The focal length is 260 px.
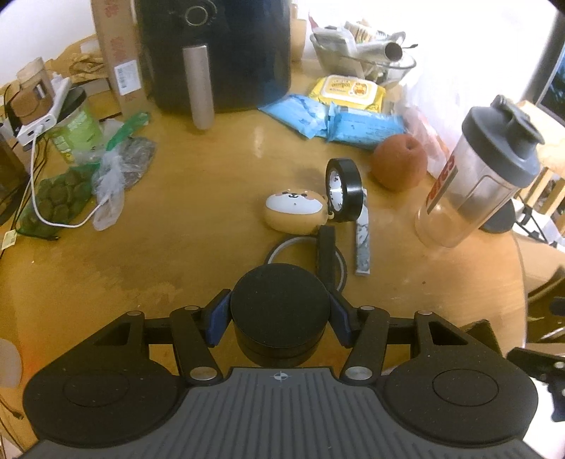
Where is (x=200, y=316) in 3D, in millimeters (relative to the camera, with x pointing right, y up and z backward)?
(-33, -33, -102)

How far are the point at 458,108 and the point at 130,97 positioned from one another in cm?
53.3

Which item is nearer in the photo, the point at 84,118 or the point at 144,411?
the point at 144,411

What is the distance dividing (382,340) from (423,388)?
0.093ft

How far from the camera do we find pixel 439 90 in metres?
0.28

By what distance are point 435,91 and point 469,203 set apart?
194 mm

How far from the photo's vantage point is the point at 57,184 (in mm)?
279

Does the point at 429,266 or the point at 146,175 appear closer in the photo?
the point at 429,266

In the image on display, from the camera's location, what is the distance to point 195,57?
26.6 centimetres

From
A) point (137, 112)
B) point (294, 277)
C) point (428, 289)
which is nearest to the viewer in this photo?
point (294, 277)

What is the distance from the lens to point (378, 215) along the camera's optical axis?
317 mm

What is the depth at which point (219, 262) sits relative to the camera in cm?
28.0

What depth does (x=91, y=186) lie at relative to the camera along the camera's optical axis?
31.0 centimetres

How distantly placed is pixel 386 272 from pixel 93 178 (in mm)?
418

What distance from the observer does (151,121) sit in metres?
0.41

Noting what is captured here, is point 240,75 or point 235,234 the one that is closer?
point 235,234

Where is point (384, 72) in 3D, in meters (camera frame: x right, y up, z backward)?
(0.200, 0.316, -0.406)

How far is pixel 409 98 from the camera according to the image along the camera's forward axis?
34.5 cm

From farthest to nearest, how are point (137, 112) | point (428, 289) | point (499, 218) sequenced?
point (137, 112), point (499, 218), point (428, 289)

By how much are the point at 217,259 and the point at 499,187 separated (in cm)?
29.6

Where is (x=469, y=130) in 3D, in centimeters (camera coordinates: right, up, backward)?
(16.6, 9.3, -17.4)

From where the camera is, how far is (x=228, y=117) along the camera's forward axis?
1.343 feet

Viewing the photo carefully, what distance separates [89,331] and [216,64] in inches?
15.65
